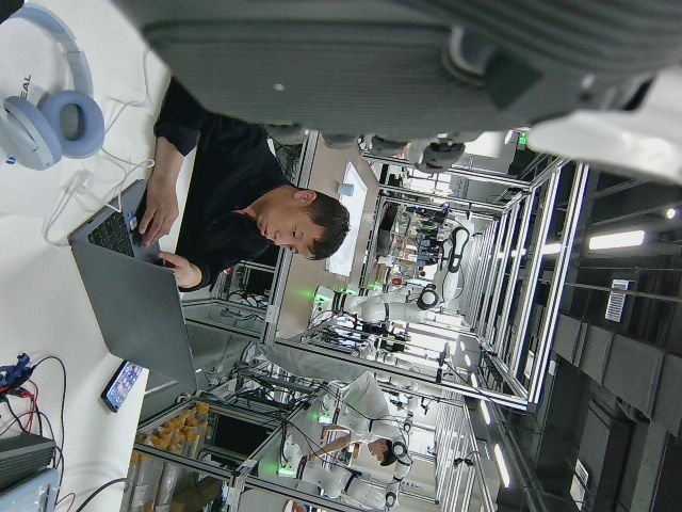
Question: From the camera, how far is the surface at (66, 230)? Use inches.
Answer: 34.3 inches

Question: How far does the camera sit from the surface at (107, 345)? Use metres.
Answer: 1.003 metres

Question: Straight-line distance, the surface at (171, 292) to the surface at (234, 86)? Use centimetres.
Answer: 83.7 centimetres

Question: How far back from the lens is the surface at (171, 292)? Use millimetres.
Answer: 878 millimetres

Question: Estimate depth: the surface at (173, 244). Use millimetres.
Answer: 1141 millimetres

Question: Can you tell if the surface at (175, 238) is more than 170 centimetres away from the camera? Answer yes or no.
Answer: no

